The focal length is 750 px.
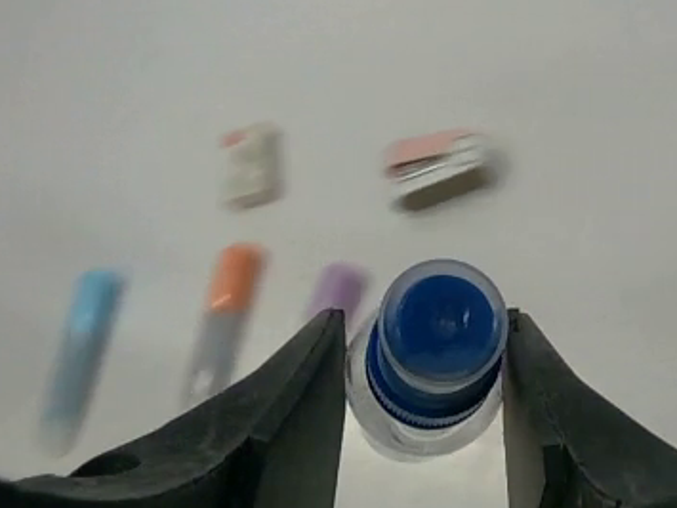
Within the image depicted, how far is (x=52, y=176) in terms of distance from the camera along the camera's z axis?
1.994 feet

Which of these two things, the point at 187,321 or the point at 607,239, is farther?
the point at 187,321

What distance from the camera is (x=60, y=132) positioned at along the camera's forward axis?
2.043 feet

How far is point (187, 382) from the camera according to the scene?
1.603 feet

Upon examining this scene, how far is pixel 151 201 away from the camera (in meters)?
0.556

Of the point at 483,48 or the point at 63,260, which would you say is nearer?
the point at 483,48

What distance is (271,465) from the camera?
9.0cm

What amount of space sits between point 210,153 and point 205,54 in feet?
0.301

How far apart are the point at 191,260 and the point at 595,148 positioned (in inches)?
10.83

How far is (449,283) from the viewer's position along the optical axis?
0.129m

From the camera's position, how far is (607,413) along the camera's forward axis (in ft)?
0.298

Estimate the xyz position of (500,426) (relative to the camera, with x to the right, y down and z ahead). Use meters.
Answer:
(0.088, 0.093, 0.398)

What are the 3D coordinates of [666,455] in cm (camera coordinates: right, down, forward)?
(3.5, 2.2, 7.6)

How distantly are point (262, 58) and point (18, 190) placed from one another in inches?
8.56

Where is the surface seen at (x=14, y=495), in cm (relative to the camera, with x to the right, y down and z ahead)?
(-1.8, 1.3, 4.4)

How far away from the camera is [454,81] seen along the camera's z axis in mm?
489

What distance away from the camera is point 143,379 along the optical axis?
19.84 inches

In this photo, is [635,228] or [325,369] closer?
[325,369]

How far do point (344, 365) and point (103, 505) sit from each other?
9.2cm

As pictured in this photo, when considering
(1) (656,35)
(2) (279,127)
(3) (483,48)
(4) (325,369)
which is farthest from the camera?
(2) (279,127)

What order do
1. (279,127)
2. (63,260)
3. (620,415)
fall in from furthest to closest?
(63,260) → (279,127) → (620,415)

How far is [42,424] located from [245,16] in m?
0.324
